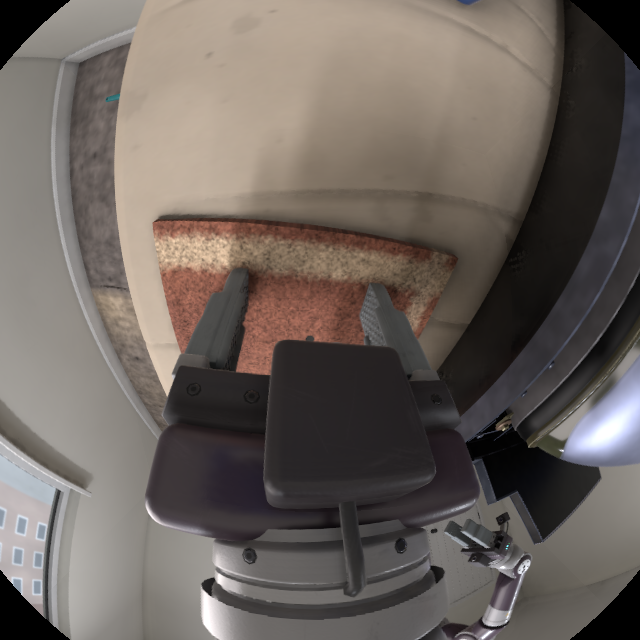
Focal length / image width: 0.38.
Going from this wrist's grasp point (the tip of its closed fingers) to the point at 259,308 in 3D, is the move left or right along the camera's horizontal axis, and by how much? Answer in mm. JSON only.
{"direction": "left", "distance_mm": 33}

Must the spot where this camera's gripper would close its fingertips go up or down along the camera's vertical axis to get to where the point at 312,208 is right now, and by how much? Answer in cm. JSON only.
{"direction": "up", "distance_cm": 4.4}

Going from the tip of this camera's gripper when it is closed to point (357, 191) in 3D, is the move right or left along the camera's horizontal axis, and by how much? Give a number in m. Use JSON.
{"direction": "right", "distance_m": 0.029}

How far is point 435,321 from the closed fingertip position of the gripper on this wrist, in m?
0.11

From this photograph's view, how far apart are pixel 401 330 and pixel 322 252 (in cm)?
6.3

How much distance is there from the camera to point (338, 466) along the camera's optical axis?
0.114ft

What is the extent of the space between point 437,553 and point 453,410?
9.749ft

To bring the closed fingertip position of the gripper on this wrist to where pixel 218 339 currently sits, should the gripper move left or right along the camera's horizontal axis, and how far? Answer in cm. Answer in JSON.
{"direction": "left", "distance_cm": 3.4}

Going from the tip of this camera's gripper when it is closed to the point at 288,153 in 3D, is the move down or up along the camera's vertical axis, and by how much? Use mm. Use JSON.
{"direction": "up", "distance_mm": 68}

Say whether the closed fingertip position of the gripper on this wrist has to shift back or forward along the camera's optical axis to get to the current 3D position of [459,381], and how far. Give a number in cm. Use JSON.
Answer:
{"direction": "forward", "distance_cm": 2.0}

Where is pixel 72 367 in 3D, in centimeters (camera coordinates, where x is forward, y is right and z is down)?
(74.9, -122.6, 23.5)

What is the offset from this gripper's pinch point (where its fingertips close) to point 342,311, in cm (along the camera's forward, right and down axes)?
(1.1, 2.3, 1.2)

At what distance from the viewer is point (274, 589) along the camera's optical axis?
0.085ft

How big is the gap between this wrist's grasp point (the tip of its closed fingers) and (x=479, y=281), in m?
0.13

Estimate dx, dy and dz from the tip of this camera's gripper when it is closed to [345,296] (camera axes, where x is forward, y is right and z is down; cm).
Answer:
(0.3, 2.5, 0.2)

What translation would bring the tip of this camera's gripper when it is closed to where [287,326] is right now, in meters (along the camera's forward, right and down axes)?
(0.016, -0.015, 0.022)

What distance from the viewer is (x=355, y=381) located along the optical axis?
5.0cm

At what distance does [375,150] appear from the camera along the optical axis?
10.6 cm

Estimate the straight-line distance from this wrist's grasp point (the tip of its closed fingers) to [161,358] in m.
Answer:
0.16

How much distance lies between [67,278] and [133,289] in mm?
1155
